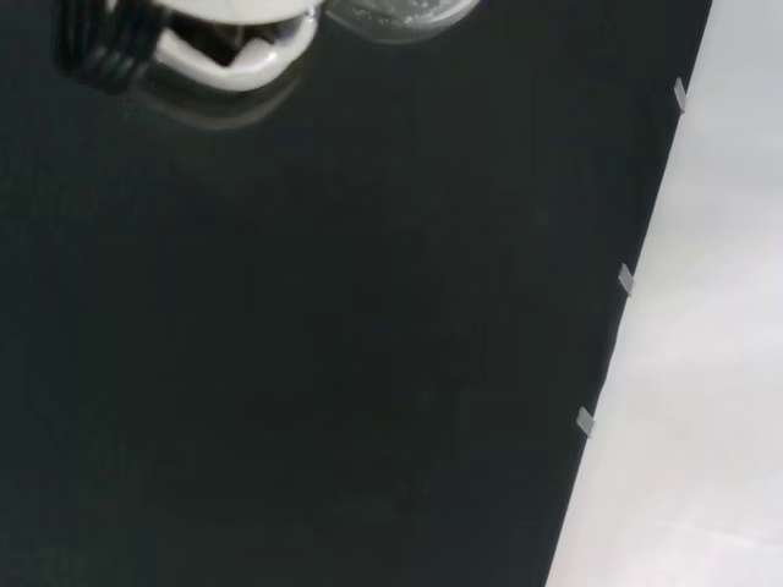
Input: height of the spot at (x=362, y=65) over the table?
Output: 0.0 centimetres
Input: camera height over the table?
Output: 29.9 centimetres
